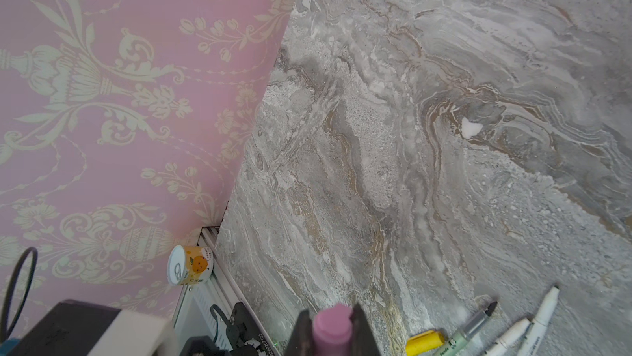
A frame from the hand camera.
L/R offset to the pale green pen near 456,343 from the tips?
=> 12.0 centimetres to the right
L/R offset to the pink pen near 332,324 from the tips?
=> 0.2 centimetres to the right
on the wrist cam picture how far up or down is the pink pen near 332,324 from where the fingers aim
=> 0.9 centimetres up
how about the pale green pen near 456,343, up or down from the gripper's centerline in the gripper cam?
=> down
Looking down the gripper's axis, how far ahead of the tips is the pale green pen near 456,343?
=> 9.0 centimetres
